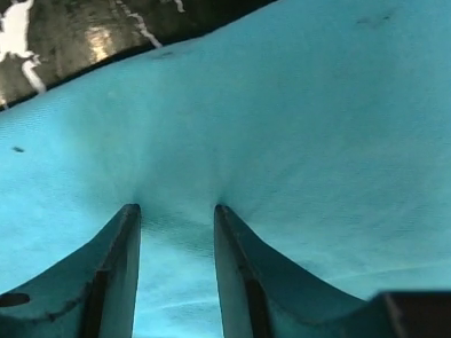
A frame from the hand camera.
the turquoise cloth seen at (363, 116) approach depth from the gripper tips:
0.7 cm.
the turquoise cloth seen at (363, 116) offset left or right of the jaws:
Right 5.3 cm.
